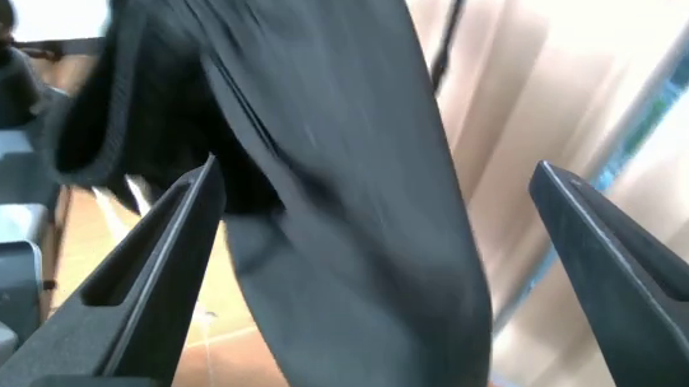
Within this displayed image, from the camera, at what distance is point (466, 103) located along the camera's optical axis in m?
1.029

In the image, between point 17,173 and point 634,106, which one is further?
point 634,106

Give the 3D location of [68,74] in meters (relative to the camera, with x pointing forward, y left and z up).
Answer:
(2.002, 1.365, 0.589)

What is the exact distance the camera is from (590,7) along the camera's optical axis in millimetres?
655

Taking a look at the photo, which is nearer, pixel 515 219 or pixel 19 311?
pixel 19 311

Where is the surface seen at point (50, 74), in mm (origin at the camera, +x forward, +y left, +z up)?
(1995, 1449, 587)

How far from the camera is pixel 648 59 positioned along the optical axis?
59.1 cm

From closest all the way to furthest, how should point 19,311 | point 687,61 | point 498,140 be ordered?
point 19,311
point 687,61
point 498,140

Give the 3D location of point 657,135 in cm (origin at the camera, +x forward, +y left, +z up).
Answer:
(62.1, -48.6, 9.0)

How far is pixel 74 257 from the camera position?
1287 mm

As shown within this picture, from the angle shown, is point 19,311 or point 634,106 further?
point 634,106

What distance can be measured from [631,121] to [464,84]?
42.4 cm

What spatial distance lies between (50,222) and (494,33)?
856 mm

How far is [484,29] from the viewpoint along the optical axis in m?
0.889

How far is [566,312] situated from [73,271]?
1.397m

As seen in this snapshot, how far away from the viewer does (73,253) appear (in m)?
1.299

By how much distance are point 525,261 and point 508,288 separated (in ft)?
0.423

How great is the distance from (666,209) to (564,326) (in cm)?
42.5

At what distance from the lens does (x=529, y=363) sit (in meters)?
1.133

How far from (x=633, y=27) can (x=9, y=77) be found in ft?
2.685

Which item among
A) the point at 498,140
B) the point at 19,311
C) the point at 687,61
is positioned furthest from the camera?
the point at 498,140

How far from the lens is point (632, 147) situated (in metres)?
0.670

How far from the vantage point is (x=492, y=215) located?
42.48 inches
